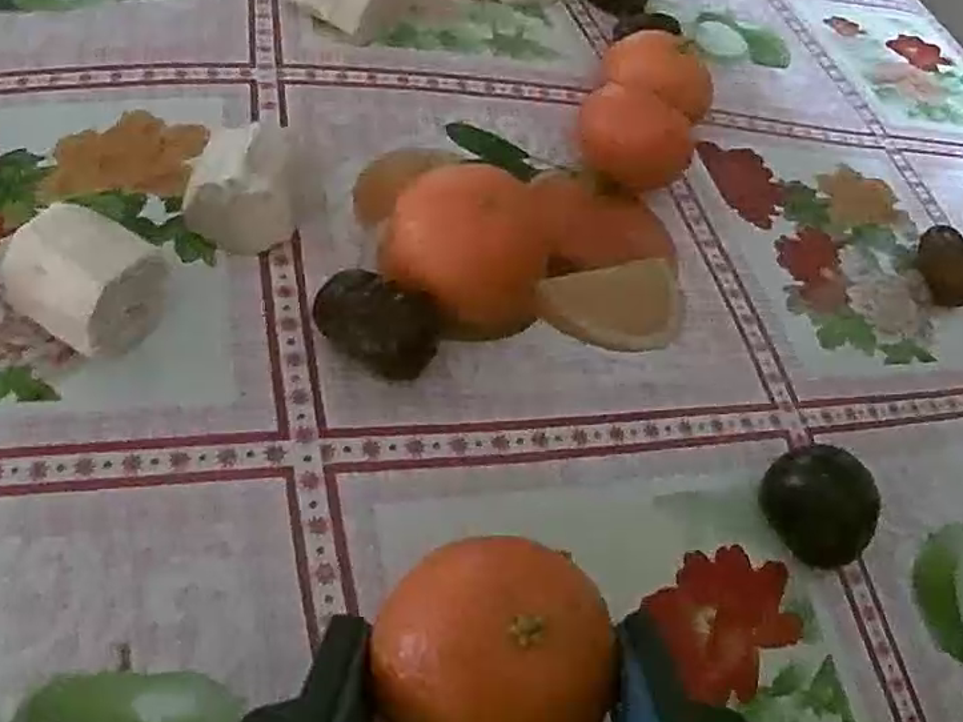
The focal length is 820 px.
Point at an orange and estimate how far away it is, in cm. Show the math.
Pixel: (497, 654)
Edge pixels: (368, 660), (616, 660)
Span in the image = 616 - 368 = 248 px
Real span: about 3.4 cm
Distance from the camera = focal length * real span / span in the image = 820 * 3.4 / 248 = 11.2 cm
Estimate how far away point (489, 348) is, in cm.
18.4
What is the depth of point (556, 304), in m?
0.198
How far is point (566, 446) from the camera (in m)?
0.176
